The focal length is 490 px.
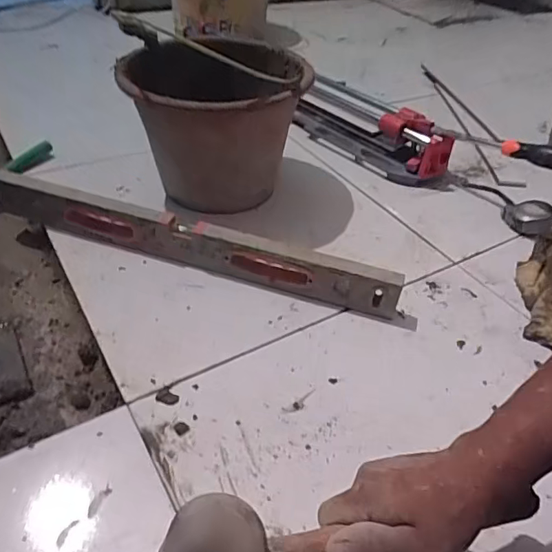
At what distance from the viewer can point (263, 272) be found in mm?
635

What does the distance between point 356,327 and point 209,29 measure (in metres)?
1.065

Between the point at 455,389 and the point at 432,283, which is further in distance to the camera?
the point at 432,283

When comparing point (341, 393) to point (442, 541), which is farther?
point (341, 393)

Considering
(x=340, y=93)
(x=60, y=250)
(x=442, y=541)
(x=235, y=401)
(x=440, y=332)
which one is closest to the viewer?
(x=442, y=541)

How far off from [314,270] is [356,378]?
0.146 metres

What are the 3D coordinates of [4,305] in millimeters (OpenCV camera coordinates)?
(-359, 40, 642)

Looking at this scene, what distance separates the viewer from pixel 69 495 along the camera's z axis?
1.374 ft

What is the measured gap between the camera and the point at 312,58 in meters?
1.745

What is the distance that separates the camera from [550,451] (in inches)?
12.49

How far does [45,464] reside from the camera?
44.1 cm

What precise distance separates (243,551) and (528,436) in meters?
0.199

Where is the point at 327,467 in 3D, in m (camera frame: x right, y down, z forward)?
(0.049, 0.182, 0.462)

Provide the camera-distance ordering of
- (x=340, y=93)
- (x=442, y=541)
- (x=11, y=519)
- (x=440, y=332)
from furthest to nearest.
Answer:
(x=340, y=93), (x=440, y=332), (x=11, y=519), (x=442, y=541)

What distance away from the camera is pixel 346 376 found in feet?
1.783

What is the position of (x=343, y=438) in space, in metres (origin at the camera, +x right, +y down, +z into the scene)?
(0.068, 0.163, 0.486)

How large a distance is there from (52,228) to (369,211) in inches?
19.32

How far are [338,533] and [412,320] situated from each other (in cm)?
35.4

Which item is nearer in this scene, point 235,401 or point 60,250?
point 235,401

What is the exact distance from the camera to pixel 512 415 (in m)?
0.344

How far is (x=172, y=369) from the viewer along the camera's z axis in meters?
0.539

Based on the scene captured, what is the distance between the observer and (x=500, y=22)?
1841 millimetres

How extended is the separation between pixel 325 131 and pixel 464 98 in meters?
0.588
